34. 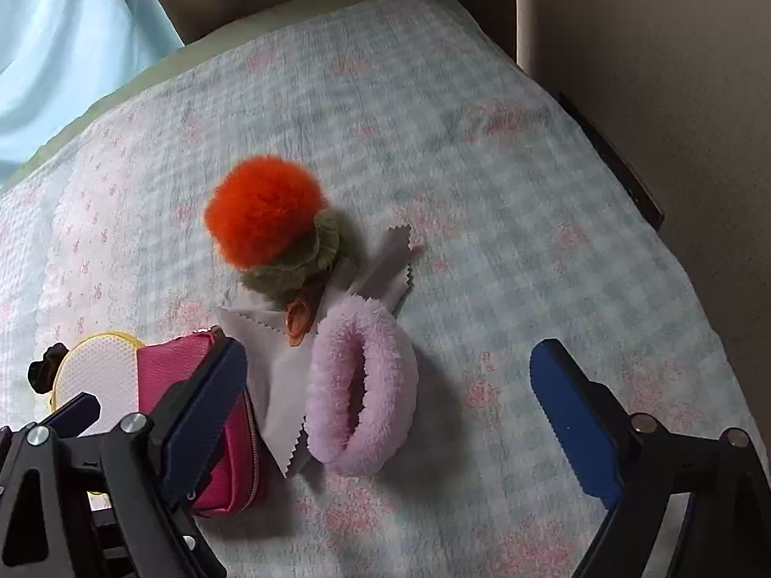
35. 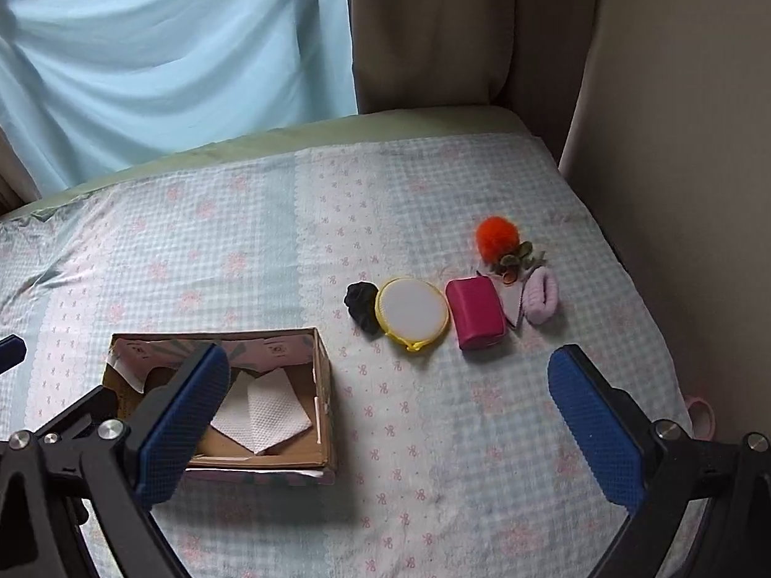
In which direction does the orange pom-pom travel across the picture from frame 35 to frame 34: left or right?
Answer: left
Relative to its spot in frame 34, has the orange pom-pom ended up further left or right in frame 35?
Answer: right
